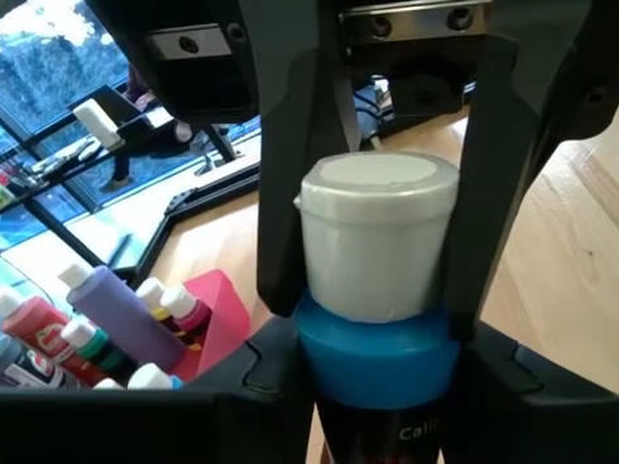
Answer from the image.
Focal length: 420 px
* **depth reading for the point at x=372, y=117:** 69cm
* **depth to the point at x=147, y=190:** 396cm
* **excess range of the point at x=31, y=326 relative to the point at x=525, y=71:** 39cm
